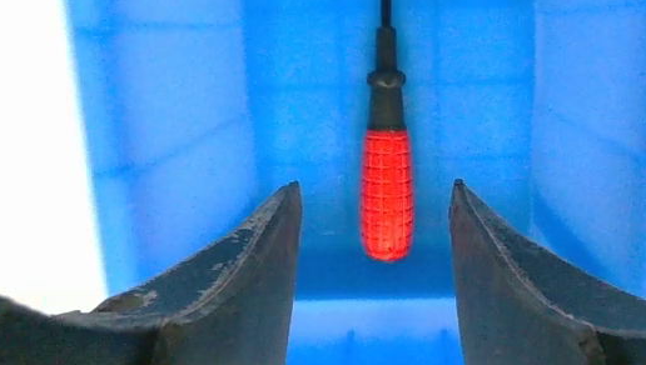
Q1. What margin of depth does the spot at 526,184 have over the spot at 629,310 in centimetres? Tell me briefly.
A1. Around 16.6 cm deeper.

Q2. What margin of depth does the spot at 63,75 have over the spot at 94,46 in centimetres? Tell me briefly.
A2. Around 11.5 cm deeper.

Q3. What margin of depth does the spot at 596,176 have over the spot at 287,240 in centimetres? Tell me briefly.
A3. Around 4.2 cm deeper.

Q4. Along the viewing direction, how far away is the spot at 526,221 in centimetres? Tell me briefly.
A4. Somewhere near 23.8 cm.

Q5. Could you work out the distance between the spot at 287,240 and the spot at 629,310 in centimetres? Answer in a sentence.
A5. That's roughly 7.5 cm.

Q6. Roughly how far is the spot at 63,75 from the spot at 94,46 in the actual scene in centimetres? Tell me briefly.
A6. Roughly 13.0 cm in a straight line.

